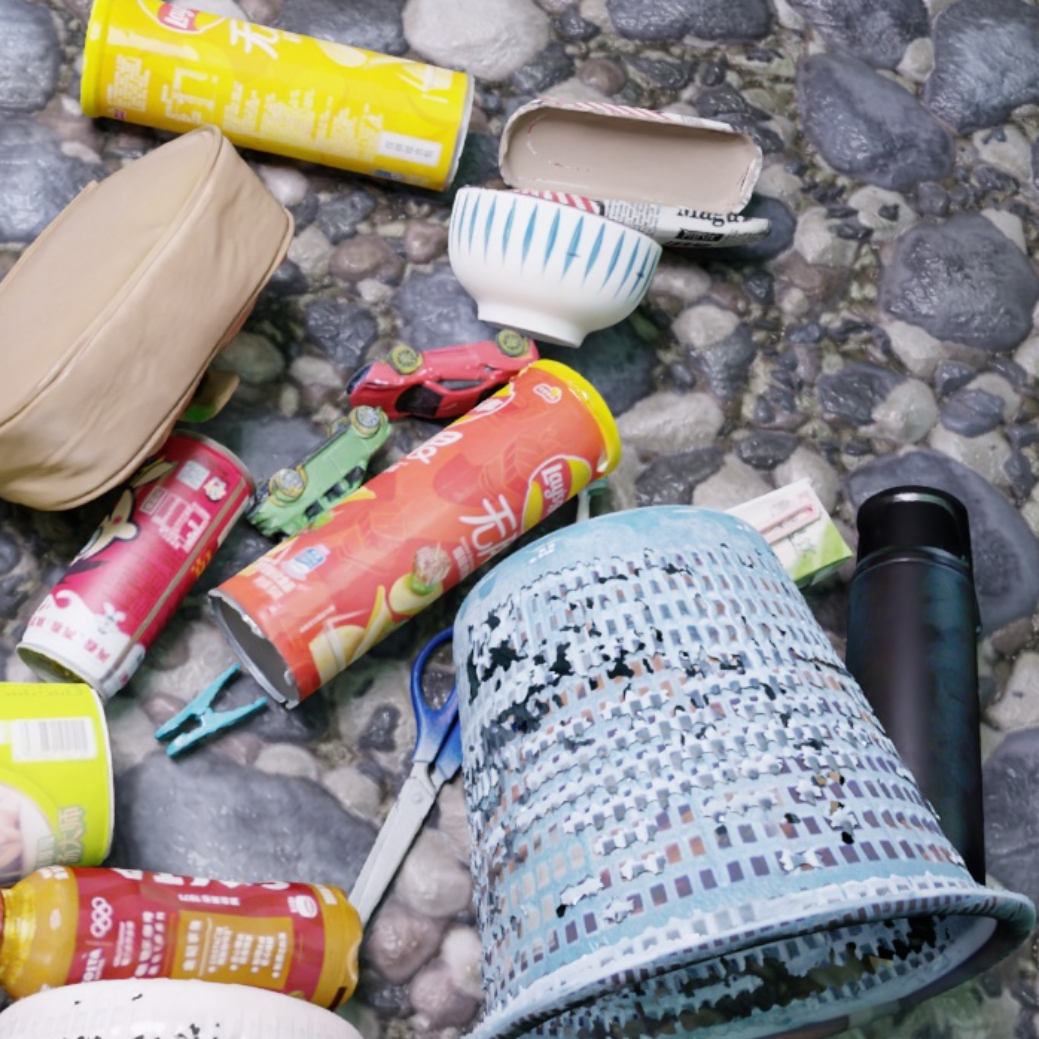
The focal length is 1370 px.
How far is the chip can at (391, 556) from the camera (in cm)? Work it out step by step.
Edges: (237, 660), (599, 394)
True size across the line of sight ≈ 22.4 cm
Size in pixels = √((599 − 237)² + (660 − 394)²) = 449 px
Distance from the camera = focal length × true size / size in pixels = 1370 × 22.4 / 449 = 68.3 cm
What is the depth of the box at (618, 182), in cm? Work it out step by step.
Edges: (498, 153), (753, 192)
True size across the line of sight ≈ 15.2 cm
Size in pixels = √((753 − 498)² + (192 − 153)²) = 258 px
Distance from the camera = focal length × true size / size in pixels = 1370 × 15.2 / 258 = 80.7 cm
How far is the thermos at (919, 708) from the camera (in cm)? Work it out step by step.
Edges: (957, 499), (966, 867)
True size across the line of sight ≈ 18.8 cm
Size in pixels = √((966 − 957)² + (867 − 499)²) = 368 px
Distance from the camera = focal length × true size / size in pixels = 1370 × 18.8 / 368 = 70.0 cm
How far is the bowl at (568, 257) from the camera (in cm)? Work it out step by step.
Edges: (447, 232), (648, 290)
True size across the line of sight ≈ 11.5 cm
Size in pixels = √((648 − 447)² + (290 − 232)²) = 209 px
Distance from the camera = focal length × true size / size in pixels = 1370 × 11.5 / 209 = 75.4 cm
